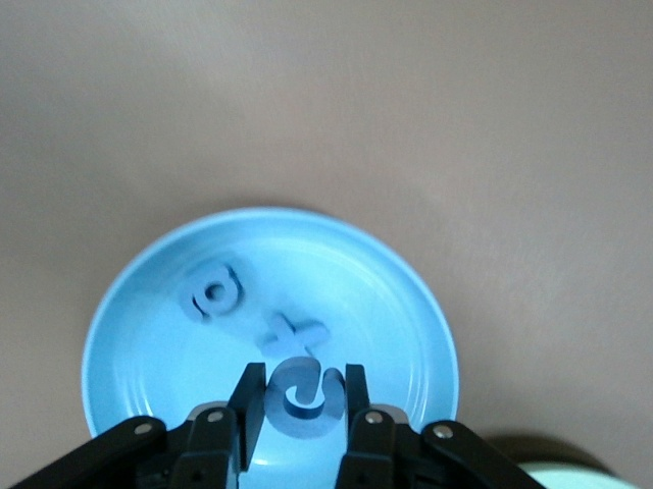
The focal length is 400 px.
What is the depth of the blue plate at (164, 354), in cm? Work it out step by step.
Actual span: about 17.8 cm
Edges: (92, 323), (443, 316)
Span in pixels = sqrt((443 - 92)^2 + (323 - 316)^2) = 351 px
Distance from the camera = focal length * actual span / span in pixels = 400 * 17.8 / 351 = 20.3 cm
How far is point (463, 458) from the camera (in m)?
0.098
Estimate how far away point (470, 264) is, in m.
0.228
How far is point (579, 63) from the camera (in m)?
0.211
